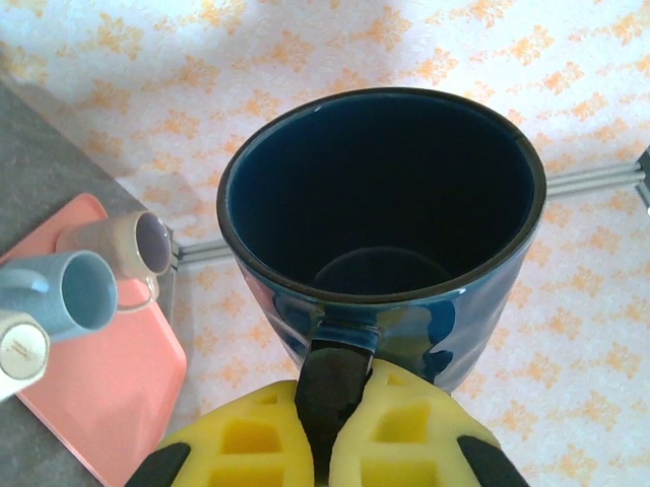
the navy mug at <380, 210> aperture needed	3.2 inches.
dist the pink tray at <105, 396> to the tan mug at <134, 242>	9.1 inches.
